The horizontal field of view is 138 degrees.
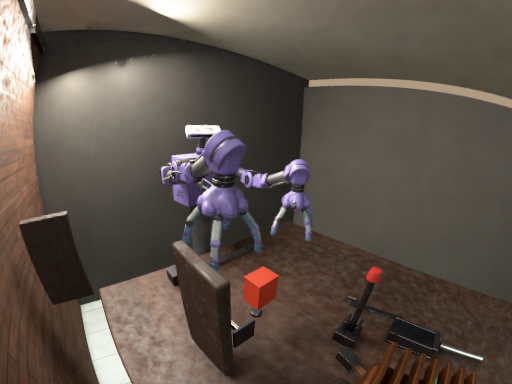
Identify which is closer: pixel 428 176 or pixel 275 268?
pixel 275 268

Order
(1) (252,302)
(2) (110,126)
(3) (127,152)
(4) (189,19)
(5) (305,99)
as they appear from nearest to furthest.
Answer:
(1) (252,302), (4) (189,19), (2) (110,126), (3) (127,152), (5) (305,99)

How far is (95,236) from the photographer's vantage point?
1.48 metres

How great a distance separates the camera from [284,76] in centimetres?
264.9

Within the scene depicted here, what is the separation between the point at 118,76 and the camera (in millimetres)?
1312

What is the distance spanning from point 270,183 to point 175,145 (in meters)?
1.23

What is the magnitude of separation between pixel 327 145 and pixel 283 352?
2782 mm

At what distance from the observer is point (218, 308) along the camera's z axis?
17.00 inches

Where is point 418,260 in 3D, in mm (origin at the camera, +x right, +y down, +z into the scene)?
(2158, 910, 2131)

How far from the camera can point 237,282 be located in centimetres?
109.6

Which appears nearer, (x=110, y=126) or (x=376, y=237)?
(x=110, y=126)

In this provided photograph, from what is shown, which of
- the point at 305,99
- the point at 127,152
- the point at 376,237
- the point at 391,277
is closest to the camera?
the point at 391,277

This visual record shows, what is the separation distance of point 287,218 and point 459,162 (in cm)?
272.2

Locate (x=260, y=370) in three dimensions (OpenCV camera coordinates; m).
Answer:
(0.017, 0.656, 0.585)

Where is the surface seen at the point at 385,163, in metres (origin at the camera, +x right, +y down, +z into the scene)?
(1.661, -0.366, 2.353)

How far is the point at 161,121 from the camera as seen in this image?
1711 mm

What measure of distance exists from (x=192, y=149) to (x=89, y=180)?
1.03 meters

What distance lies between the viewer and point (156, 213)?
189.1cm

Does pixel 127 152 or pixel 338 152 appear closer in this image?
pixel 127 152

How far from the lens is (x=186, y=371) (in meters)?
0.55

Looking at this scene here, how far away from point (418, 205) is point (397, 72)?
1.65 m

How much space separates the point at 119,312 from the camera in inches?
29.46

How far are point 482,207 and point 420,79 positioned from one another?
1.72m
